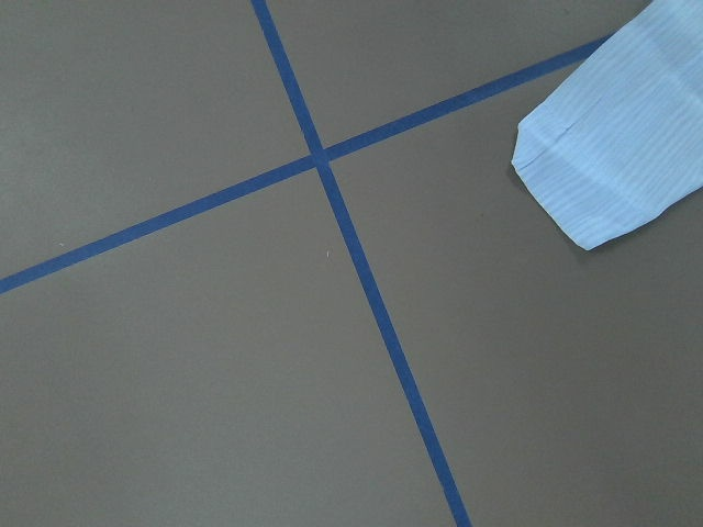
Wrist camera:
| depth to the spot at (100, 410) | 0.379 metres. |
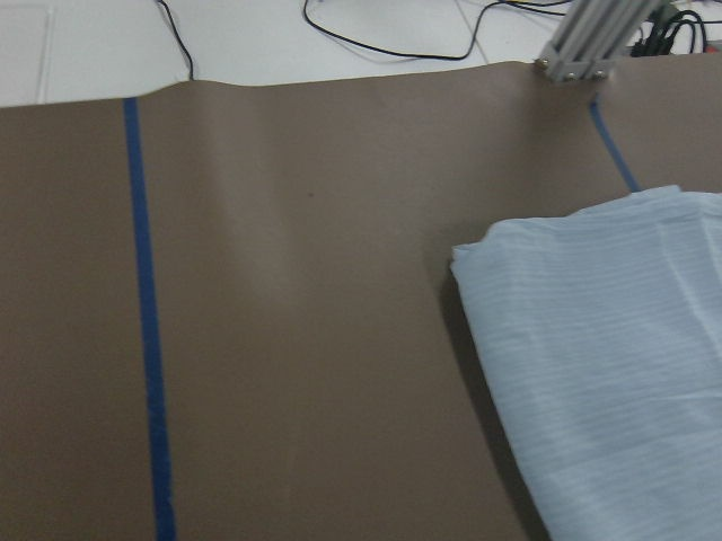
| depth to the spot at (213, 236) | 0.365 metres. |
